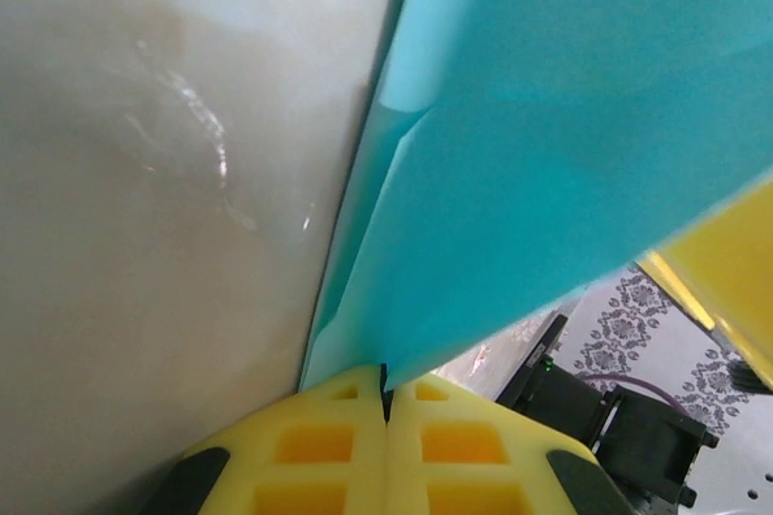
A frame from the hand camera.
The turquoise-blue paper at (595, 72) sits 2.6 in from the gripper's fingertips.
